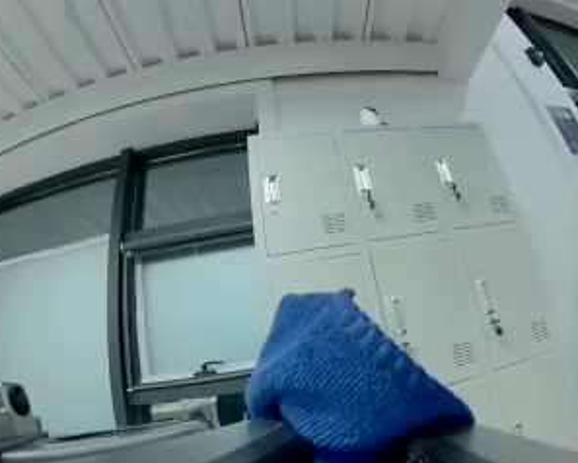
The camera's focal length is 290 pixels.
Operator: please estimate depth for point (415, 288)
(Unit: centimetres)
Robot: The depth is 76.2 centimetres.
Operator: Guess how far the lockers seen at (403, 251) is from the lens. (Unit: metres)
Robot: About 0.811 metres.
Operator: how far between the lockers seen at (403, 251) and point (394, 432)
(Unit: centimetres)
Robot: Just about 80.5 centimetres.
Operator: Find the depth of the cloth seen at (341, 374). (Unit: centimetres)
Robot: Approximately 7.5 centimetres.
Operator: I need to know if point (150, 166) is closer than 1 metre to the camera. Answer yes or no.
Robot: no
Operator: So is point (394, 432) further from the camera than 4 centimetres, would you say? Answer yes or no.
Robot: yes
